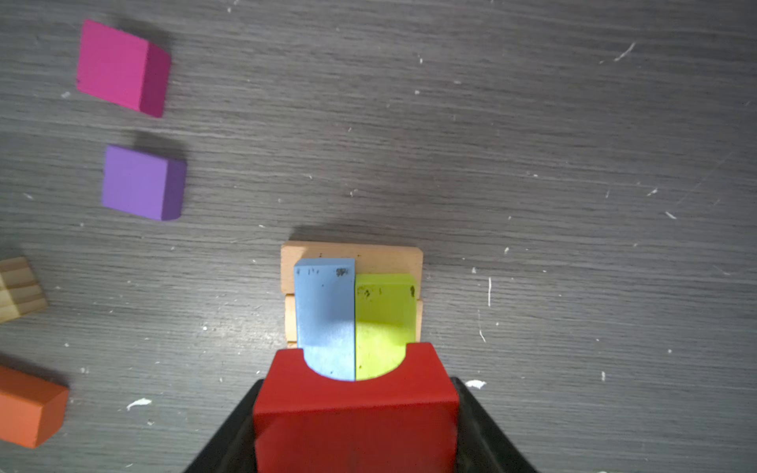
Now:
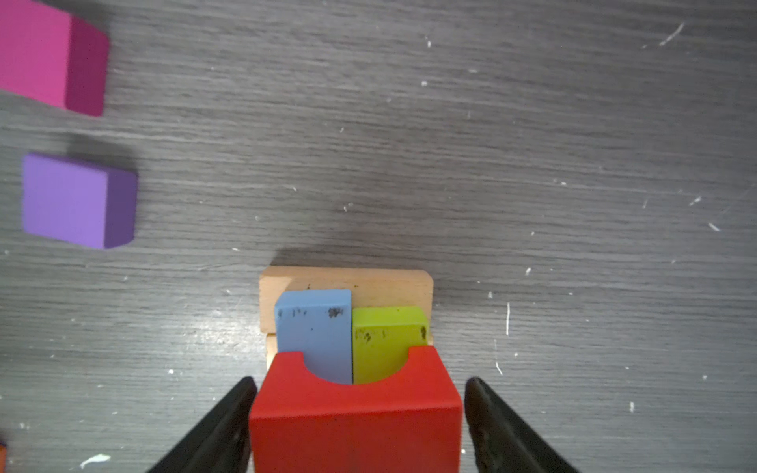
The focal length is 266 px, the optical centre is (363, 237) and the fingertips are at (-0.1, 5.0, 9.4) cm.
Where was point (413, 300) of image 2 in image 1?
[406, 268]
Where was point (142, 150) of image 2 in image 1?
[191, 144]
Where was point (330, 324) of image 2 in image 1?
[337, 281]
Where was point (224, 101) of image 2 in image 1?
[256, 105]
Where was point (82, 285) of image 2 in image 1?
[138, 253]
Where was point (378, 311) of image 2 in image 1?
[377, 276]
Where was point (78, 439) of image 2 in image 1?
[126, 384]
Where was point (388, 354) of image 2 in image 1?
[384, 308]
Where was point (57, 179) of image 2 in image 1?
[130, 165]
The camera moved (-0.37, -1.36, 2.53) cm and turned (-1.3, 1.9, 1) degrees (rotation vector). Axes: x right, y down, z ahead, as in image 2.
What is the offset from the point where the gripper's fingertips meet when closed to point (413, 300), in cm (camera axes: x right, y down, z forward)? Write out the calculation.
Same point in image 1: (406, 268)
Lens distortion: small
With the camera's turn undone = (406, 268) rotated by (1.3, -1.9, -1) degrees = (397, 261)
Shift in y = 261 − 300 = -39 px
Pixels from centre = 261 − 237 = 24 px
Depth = (focal length × move down − pixels from centre × move ahead) / shift = (266 × (-1.36) − 24 × 2.53) / (-39) = (-361.76 − 60.72) / (-39) = -422.48 / (-39) = 10.8 cm
Right of the camera ≈ 2.0 cm
Down from the camera ≈ 2.4 cm
From the fingertips = (right, down, depth) − fingertips = (2.0, 2.4, 10.8) − (-0.1, 5.0, 9.4) = (2.1, -2.6, 1.4) cm
Between the fingers? no
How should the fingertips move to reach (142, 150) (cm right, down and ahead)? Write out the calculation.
Same point in image 1: (191, 144)
Lens distortion: small
With the camera's turn undone = (191, 144) rotated by (1.3, -1.9, -1) degrees = (175, 138)
Shift in x = 175 − 142 = 33 px
Pixels from centre = 175 − 363 = -188 px
Depth = (focal length × move right − pixels from centre × move ahead) / shift = (266 × (-0.37) − (-188) × 2.53) / 33 = (-98.42 − (-475.64)) / 33 = 377.22 / 33 = 11.4 cm
Right of the camera ≈ -9.5 cm
Down from the camera ≈ -3.6 cm
From the fingertips = (right, down, depth) − fingertips = (-9.5, -3.6, 11.4) − (-0.1, 5.0, 9.4) = (-9.4, -8.6, 2.0) cm
Between the fingers? no
